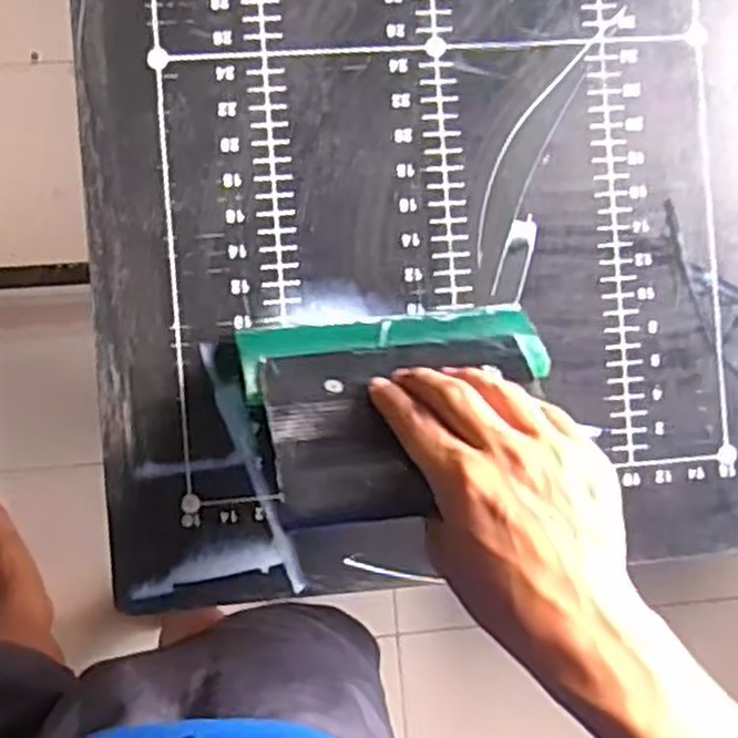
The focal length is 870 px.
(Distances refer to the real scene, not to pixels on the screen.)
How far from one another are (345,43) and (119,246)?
0.17 m

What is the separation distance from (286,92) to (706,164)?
0.837ft

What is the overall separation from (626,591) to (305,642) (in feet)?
1.26

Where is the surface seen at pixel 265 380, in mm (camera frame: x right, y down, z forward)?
(-55, 6, 447)

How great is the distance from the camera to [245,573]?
0.49m

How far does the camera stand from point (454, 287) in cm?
50.7

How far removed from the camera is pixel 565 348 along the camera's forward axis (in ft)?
1.72

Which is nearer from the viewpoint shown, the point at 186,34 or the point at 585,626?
the point at 585,626

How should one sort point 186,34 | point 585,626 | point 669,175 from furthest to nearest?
1. point 669,175
2. point 186,34
3. point 585,626

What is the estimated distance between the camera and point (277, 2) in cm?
48.4

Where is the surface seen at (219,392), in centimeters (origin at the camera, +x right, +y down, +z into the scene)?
(-8.5, 1.3, 48.4)

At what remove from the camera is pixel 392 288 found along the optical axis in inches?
19.74

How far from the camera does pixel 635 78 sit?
20.71 inches

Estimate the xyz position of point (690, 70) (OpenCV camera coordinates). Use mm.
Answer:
(191, -180, 533)

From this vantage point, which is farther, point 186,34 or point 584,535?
point 186,34

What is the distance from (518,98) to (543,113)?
0.058 feet

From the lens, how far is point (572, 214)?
520 mm

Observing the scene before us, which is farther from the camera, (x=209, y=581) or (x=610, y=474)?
(x=209, y=581)

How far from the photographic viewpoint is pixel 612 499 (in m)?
0.39

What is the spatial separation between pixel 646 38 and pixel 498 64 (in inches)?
3.54

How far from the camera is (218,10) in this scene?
0.48 meters

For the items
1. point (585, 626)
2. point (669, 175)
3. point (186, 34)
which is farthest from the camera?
point (669, 175)

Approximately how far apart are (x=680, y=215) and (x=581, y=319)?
3.42 inches
